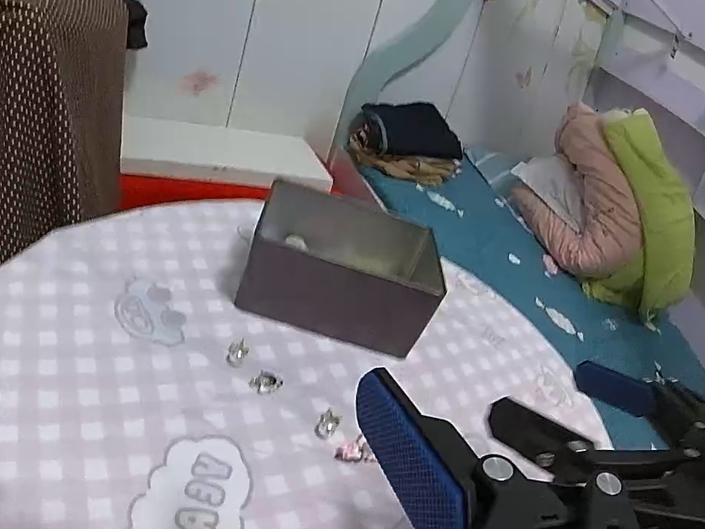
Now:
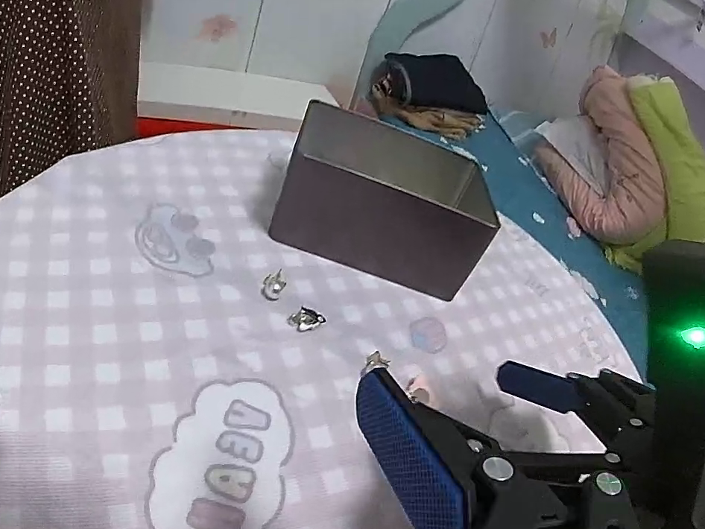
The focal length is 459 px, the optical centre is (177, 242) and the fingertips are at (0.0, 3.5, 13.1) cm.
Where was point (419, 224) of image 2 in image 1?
[371, 295]
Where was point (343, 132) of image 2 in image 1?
[304, 209]
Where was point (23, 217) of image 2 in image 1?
[15, 290]
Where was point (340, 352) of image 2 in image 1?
[296, 411]
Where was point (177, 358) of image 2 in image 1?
[152, 418]
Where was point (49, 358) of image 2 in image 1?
[41, 418]
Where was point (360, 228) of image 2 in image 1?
[317, 299]
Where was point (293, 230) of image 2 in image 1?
[257, 301]
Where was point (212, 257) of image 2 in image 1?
[183, 327]
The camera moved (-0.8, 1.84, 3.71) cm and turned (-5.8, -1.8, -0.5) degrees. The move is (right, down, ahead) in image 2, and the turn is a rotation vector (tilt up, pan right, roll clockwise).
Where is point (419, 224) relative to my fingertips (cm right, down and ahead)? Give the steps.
In image 1: (371, 295)
Lens distortion: too large to triangulate
Depth by eye ≈ 25.3 cm
Right of the camera ≈ 14.8 cm
Down from the camera ≈ -1.1 cm
Offset = (right, down, depth) - fingertips = (14.8, -1.1, 25.3) - (0.0, 3.5, 13.1) = (14.8, -4.6, 12.2) cm
Would the fingertips close on that exact spot? no
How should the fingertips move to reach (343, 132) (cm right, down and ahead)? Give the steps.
In image 1: (304, 209)
Lens distortion: too large to triangulate
Depth by eye ≈ 33.0 cm
Right of the camera ≈ 12.7 cm
Down from the camera ≈ -8.5 cm
Offset = (right, down, depth) - fingertips = (12.7, -8.5, 33.0) - (0.0, 3.5, 13.1) = (12.7, -12.0, 19.9) cm
Would the fingertips close on that exact spot? no
